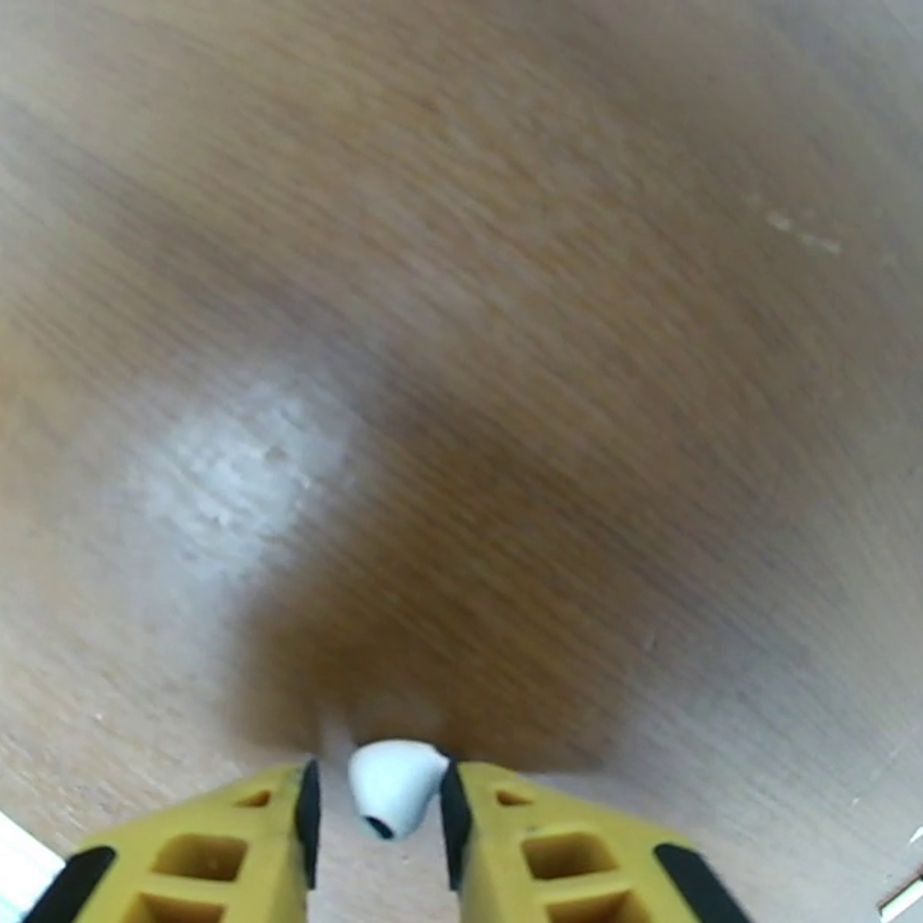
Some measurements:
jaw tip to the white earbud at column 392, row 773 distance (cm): 0.4
